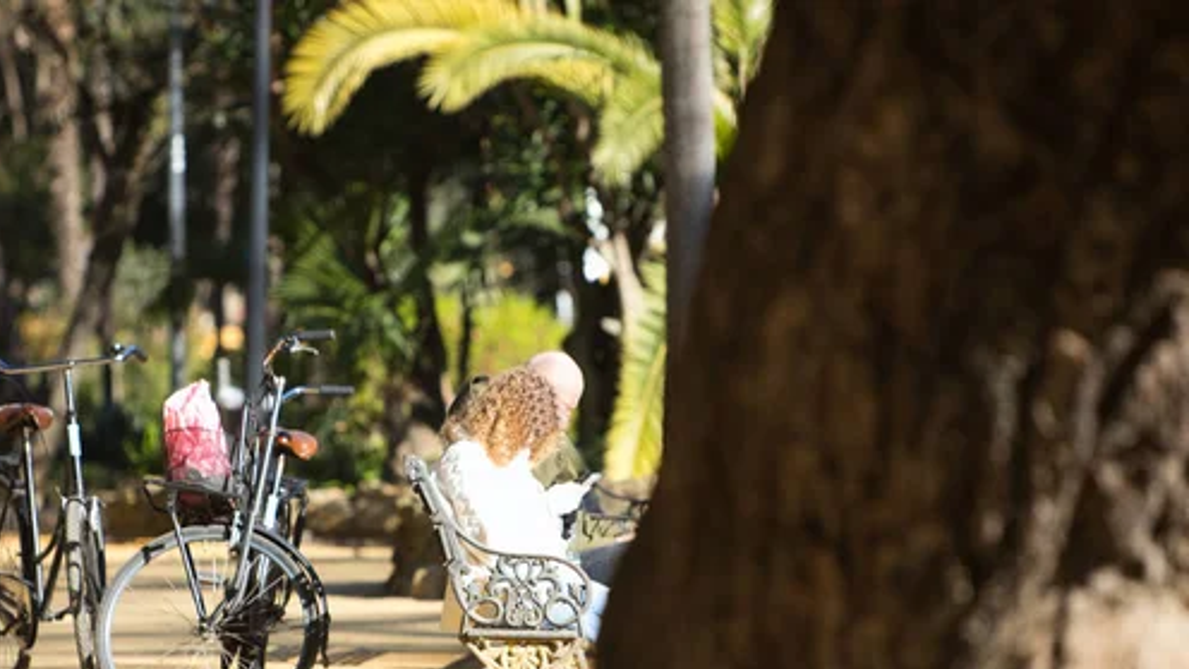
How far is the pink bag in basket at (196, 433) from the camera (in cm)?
1870.3
